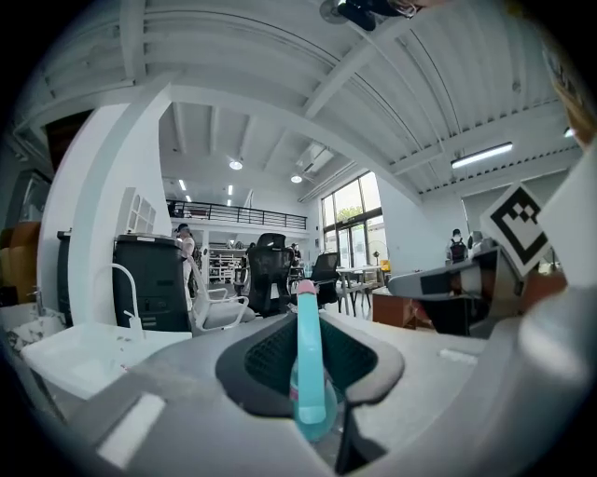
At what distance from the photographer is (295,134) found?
4129mm

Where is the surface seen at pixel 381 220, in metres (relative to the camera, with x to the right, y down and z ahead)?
(2.619, -0.673, 4.258)

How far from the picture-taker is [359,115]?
50.40 inches

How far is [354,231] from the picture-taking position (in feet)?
16.952

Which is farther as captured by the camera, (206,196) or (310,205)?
(310,205)

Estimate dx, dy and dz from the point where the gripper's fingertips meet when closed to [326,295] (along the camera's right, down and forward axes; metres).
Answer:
(0.282, 0.579, 1.422)

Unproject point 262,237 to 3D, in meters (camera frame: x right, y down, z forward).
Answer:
(-0.385, -0.035, 1.360)

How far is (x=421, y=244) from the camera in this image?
3.005 m

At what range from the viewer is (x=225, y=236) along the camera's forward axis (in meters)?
5.536

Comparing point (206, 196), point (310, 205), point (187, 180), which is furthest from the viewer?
point (310, 205)

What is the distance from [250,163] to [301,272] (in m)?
5.215

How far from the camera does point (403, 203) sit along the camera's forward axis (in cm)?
340.9

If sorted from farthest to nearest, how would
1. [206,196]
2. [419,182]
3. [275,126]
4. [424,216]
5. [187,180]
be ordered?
1. [206,196]
2. [187,180]
3. [275,126]
4. [424,216]
5. [419,182]

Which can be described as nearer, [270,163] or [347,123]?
[347,123]

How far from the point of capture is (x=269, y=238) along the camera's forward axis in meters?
1.374

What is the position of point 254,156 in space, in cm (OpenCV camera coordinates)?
(-199.9, -354.6, 526.4)

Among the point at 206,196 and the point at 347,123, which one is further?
the point at 206,196

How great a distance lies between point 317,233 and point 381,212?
9.717ft

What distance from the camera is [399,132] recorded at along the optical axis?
55.77 inches

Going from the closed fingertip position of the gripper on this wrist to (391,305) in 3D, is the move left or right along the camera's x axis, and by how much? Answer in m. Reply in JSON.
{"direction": "right", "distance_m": 0.964}

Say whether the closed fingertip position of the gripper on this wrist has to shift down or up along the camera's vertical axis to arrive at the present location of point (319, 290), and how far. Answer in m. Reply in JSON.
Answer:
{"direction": "down", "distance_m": 0.564}

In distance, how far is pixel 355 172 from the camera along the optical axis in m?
4.553

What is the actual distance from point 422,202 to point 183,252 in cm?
473.1

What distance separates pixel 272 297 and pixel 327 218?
5487 millimetres

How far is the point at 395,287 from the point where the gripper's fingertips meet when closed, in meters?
0.121

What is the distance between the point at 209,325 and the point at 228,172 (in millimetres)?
6246

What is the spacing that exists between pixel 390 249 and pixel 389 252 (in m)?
0.088
